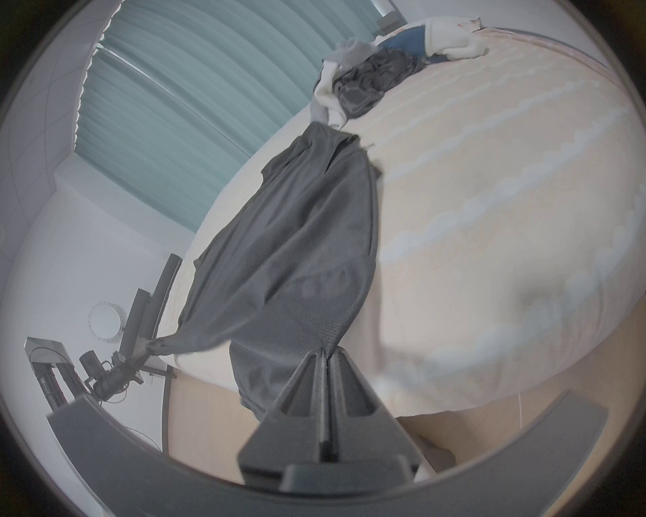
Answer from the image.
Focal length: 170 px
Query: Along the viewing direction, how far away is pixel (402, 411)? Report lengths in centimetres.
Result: Around 7.1 cm.
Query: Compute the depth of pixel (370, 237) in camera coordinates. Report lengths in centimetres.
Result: Around 12.9 cm.
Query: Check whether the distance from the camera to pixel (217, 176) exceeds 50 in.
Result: Yes.
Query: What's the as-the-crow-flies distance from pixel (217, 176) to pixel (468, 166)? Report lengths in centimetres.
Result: Around 210.9 cm.
